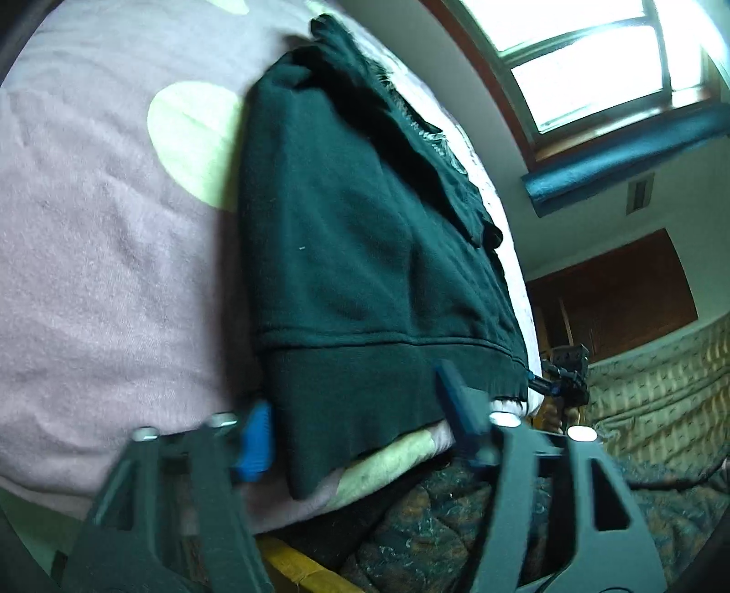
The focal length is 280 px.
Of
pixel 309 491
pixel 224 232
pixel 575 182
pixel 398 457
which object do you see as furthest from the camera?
pixel 575 182

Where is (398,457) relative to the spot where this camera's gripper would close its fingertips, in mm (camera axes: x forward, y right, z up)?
(7, 19, -55)

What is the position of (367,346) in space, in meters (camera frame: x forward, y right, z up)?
(0.128, 0.001, -0.023)

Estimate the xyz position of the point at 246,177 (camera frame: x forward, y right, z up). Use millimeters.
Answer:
(117, -56, 57)

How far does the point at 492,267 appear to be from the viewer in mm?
500

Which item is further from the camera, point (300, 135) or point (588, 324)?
point (588, 324)

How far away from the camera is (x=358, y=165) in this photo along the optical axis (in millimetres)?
197

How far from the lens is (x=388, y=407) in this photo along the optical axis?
13.2 cm

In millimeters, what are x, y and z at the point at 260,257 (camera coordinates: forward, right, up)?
(103, -40, 15)

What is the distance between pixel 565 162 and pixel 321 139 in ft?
5.00

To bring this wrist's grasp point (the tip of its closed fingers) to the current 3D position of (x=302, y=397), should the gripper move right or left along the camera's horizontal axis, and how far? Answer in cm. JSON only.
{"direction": "left", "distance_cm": 2.2}

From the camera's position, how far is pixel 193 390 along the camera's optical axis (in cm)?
8.2

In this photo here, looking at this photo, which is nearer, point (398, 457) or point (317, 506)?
point (317, 506)

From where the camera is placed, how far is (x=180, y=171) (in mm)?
99

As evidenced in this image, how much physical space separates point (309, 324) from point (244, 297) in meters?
0.03

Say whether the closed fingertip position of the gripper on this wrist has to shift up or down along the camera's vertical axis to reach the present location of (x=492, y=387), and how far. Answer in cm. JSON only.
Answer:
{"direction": "down", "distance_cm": 5.7}

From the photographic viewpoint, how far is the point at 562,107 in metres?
0.91

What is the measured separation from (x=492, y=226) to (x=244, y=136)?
0.48 m

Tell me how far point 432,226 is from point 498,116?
107.1 cm

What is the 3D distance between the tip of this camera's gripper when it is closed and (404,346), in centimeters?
3.0

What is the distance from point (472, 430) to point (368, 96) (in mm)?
280

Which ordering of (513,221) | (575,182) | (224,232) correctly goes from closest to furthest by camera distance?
(224,232) → (575,182) → (513,221)

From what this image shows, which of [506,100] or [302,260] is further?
[506,100]

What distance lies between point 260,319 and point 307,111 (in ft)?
0.54

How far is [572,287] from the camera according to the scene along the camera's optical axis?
76.03 inches

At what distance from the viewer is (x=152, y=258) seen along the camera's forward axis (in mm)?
81

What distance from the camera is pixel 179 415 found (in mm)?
74
